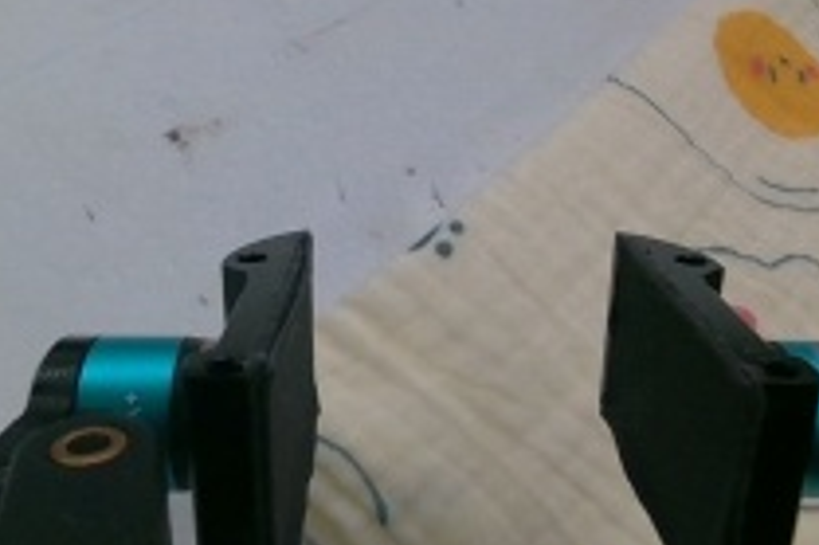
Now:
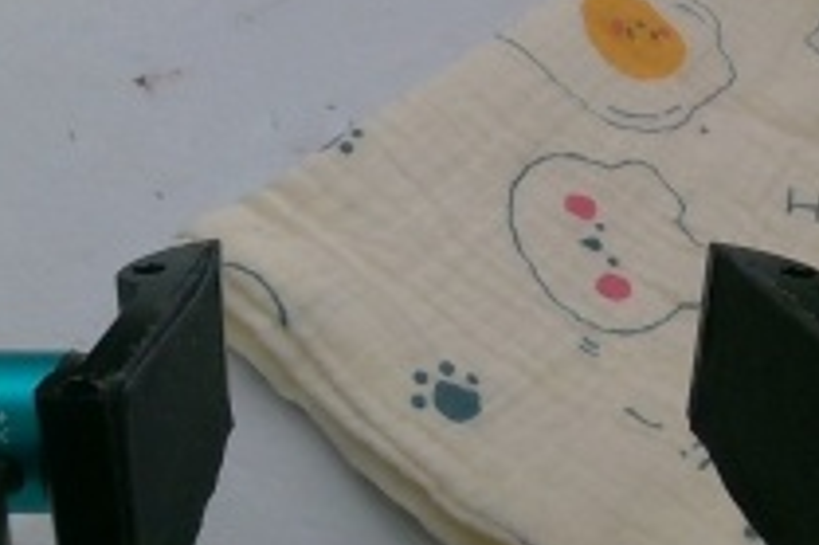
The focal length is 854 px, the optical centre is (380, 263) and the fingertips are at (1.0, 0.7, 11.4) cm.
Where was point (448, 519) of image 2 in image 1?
out of view
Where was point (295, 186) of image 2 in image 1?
[381, 305]
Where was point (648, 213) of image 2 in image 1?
out of view
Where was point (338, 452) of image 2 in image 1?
out of view
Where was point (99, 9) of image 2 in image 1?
[118, 34]
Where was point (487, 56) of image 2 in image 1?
[607, 111]
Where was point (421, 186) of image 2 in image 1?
[540, 301]
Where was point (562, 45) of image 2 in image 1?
[695, 93]
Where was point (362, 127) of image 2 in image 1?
[462, 217]
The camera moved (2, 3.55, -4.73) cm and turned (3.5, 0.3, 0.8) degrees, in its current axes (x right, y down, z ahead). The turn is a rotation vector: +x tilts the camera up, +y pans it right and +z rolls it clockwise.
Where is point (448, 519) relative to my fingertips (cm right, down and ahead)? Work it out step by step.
Match in image 1: out of view, so can't triangulate
Estimated depth ~ 16.0 cm
Right of the camera = (x - centre x) * depth / focal length = (448 - 380) * 16.0 / 854 = 1.3 cm
Down from the camera = (y - centre y) * depth / focal length = (519 - 263) * 16.0 / 854 = 4.8 cm
Offset = (right, down, depth) - fingertips = (1.3, 4.8, 16.0) - (1.0, 0.7, 11.4) = (0.3, 4.1, 4.6) cm
Between the fingers? no
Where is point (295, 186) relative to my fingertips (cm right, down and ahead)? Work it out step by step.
Match in image 1: (381, 305)
Lens distortion: small
Corrected for the turn = (381, 305) rotated by (-3.5, -0.3, -0.8) degrees = (377, 358)
Parallax in y = 358 - 186 = 172 px
Pixels from centre = 358 - 263 = 95 px
Depth = (focal length * move down - pixels from centre * move ahead) / parallax = (854 * 3.55 - 95 * (-4.73)) / 172 = (3031.7 - (-449.35)) / 172 = 3481.05 / 172 = 20.2 cm
Right of the camera = (x - centre x) * depth / focal length = (295 - 380) * 20.2 / 854 = -2.0 cm
Down from the camera = (y - centre y) * depth / focal length = (186 - 263) * 20.2 / 854 = -1.8 cm
Offset = (right, down, depth) - fingertips = (-2.0, -1.8, 20.2) - (1.0, 0.7, 11.4) = (-3.0, -2.5, 8.8) cm
Between the fingers? no
